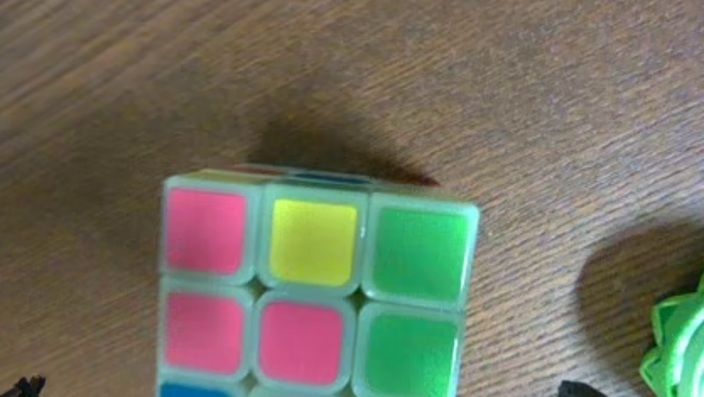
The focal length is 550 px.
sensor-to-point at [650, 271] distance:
6 inches
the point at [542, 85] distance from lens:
6 inches
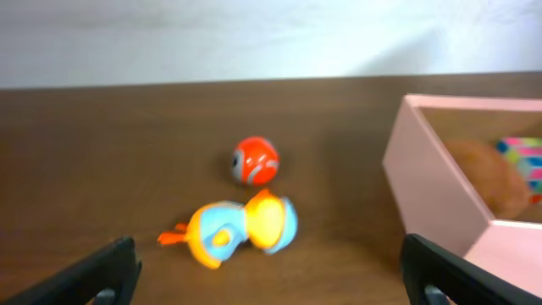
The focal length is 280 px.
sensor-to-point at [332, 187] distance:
14 inches
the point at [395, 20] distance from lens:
22 inches
